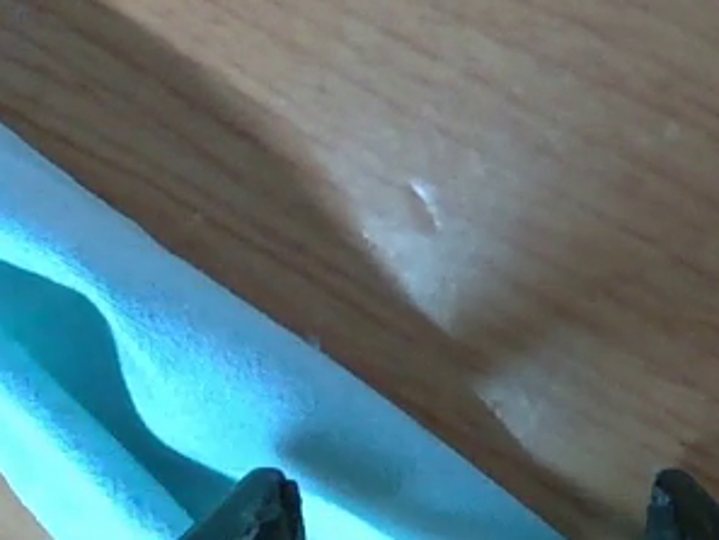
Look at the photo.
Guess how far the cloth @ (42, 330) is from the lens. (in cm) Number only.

11.6

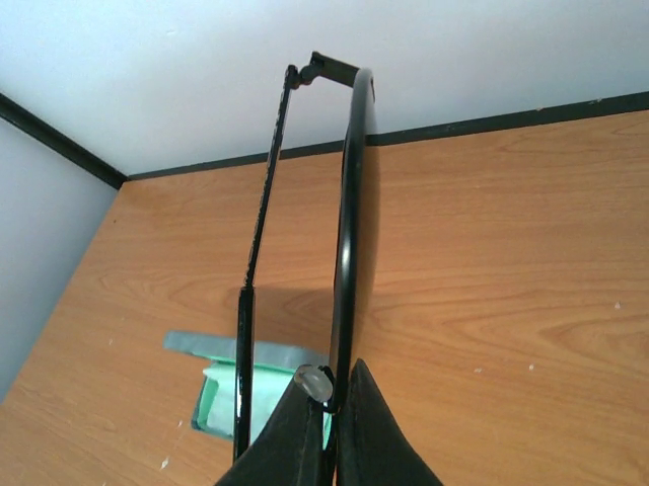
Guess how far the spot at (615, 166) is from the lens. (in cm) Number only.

30.3

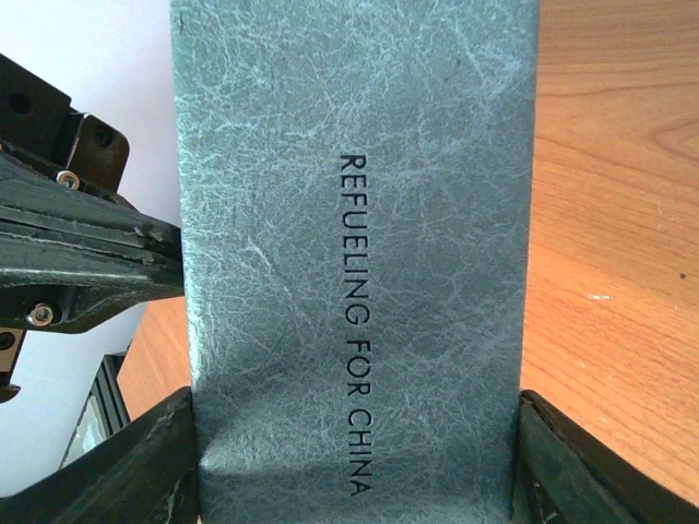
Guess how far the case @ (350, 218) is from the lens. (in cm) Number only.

7.9

